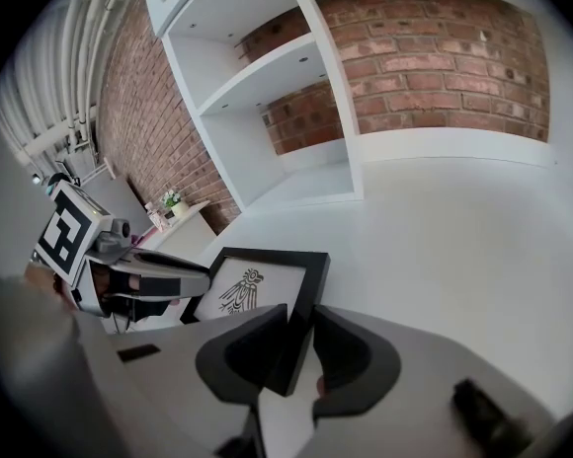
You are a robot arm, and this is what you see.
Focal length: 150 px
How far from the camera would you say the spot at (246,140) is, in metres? 0.365
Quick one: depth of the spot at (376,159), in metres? 0.361
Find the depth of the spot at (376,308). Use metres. 0.100
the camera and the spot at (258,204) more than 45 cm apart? No
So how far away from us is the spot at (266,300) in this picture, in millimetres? 129
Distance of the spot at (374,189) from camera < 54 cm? Yes
